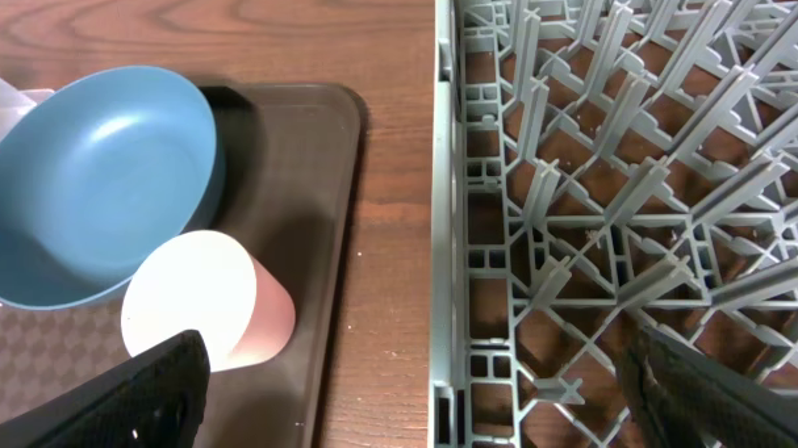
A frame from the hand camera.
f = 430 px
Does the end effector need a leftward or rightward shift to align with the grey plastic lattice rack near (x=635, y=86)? Right.
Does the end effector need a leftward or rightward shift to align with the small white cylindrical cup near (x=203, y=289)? Left.
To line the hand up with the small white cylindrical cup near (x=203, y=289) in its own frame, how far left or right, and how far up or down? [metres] 0.109 metres left, then 0.061 metres down.
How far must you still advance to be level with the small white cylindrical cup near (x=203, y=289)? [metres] Approx. 0.115 metres.
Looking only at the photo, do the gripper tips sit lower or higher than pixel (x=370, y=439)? Higher.
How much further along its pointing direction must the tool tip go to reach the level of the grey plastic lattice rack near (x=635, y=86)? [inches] Approx. 6.6 inches.
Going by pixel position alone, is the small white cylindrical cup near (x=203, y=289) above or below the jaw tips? Above.
